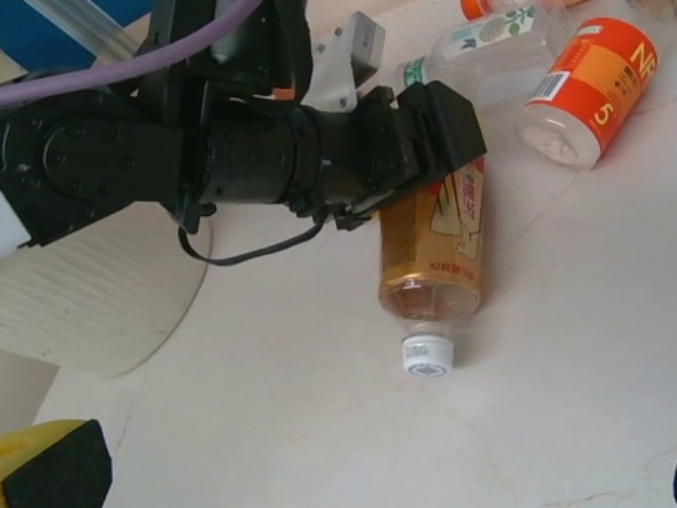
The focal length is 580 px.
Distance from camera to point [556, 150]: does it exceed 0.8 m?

Nope

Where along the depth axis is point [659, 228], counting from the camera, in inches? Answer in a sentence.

The z-distance from the camera to point [659, 228] is 12.8 in.

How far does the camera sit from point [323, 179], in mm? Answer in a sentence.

The camera is separated from point [323, 179] by 318 mm.

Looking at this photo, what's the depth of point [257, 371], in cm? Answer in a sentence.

Along the camera's viewing axis, point [257, 371] is 49.5 cm out.

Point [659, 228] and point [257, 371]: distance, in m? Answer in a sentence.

The direct distance between point [659, 228] and point [257, 371] works out to 0.326 m.

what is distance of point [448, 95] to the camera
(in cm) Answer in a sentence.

The camera is separated from point [448, 95] by 34.5 cm.

